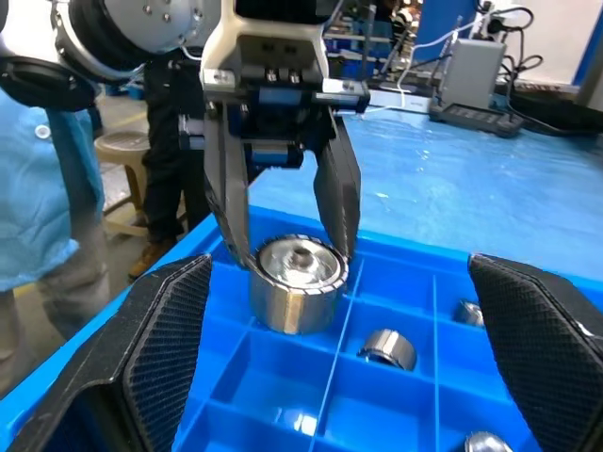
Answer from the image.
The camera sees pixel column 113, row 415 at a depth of 6 centimeters.
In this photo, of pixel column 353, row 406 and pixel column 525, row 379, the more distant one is pixel column 353, row 406.
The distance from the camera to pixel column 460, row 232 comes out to 42 centimeters.
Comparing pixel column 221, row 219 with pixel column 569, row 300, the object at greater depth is pixel column 221, row 219.
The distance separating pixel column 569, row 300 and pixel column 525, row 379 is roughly 2 centimeters.
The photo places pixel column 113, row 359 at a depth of 6 centimeters.
